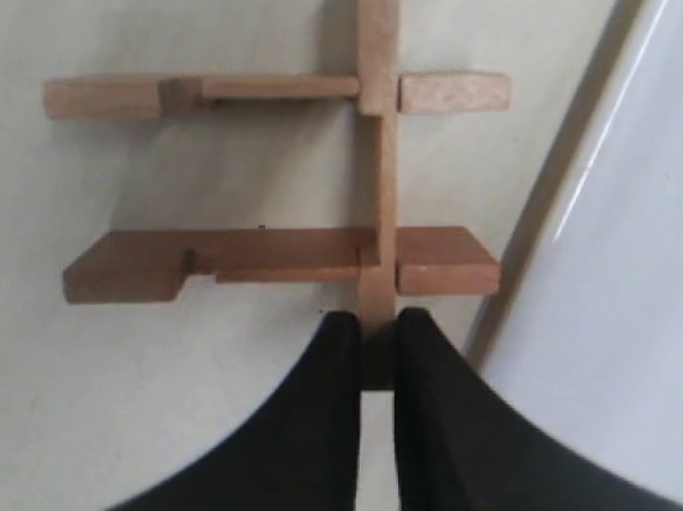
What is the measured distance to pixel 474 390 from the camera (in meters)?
0.087

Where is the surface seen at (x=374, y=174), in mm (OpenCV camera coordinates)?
(7, -17, 130)

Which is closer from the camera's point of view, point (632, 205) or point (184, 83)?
point (184, 83)

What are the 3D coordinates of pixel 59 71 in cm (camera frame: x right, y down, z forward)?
(-5.3, -3.5, 12.0)

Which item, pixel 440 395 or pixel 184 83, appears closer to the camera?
pixel 440 395

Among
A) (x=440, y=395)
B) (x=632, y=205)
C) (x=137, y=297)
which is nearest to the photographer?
(x=440, y=395)

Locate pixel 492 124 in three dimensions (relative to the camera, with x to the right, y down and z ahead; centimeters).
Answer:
(3.1, -2.7, 12.9)

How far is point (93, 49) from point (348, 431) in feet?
0.287

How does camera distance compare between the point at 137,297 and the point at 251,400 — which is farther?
the point at 251,400

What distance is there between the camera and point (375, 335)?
0.118 m

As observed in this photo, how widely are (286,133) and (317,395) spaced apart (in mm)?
60

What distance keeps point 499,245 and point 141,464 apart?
0.303ft

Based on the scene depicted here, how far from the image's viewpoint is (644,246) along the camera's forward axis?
13.8cm

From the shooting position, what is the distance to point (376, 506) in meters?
0.154

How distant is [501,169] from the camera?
0.132m

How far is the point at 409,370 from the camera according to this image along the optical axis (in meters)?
0.094

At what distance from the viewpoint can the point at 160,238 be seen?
0.128m

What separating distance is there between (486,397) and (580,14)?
82mm

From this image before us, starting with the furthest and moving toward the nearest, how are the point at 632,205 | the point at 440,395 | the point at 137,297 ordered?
the point at 632,205 > the point at 137,297 > the point at 440,395

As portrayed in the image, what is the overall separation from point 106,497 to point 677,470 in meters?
0.133

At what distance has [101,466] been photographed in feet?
0.477

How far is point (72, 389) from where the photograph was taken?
140 millimetres

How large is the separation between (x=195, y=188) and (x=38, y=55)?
3.8cm
